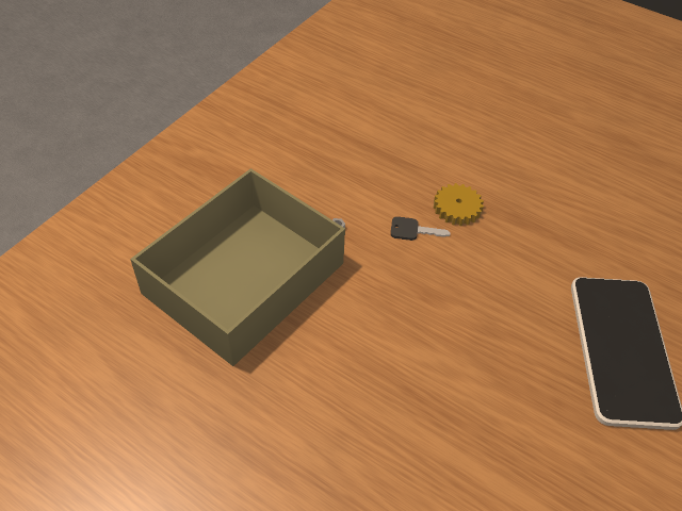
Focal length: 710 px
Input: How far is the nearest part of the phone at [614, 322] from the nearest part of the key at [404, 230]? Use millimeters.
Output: Around 118 mm
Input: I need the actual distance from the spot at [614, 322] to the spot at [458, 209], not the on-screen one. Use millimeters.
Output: Around 175 mm
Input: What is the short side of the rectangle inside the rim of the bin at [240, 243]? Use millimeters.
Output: Around 107 mm
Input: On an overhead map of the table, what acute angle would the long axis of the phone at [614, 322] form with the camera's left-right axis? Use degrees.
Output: Around 87°
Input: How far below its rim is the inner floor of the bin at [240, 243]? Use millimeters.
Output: Around 46 mm
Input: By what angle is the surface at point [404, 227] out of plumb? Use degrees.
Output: Around 89°
